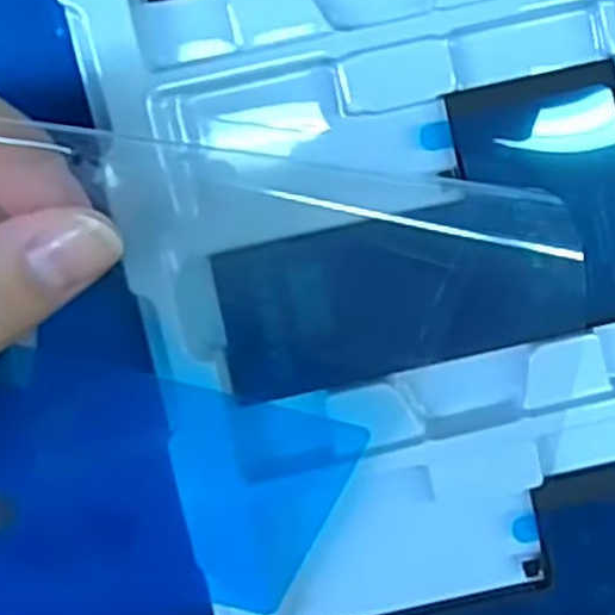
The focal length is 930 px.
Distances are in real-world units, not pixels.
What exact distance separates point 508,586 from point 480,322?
2.77 inches

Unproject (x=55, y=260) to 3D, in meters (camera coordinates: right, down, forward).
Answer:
(-0.043, -0.009, 0.170)

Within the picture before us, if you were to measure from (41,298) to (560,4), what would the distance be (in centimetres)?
13.6

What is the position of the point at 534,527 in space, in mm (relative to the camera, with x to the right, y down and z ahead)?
(59, 56, 246)

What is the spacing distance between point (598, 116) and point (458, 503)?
0.347ft

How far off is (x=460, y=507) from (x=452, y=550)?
0.013m

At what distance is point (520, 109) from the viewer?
22.5 centimetres

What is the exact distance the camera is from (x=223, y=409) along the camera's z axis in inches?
9.43

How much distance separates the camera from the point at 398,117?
0.738 feet

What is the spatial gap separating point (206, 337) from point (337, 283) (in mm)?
35

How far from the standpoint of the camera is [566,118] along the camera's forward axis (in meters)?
0.224

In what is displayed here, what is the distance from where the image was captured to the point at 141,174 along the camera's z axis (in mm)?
226

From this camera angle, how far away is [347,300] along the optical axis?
236mm

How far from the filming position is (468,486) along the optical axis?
0.244 metres

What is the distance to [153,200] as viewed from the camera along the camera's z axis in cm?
22.9

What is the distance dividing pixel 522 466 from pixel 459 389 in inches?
0.98

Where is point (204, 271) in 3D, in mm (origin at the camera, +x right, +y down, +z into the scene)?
(-25, -10, 238)

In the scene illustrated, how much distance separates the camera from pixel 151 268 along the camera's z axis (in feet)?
0.761
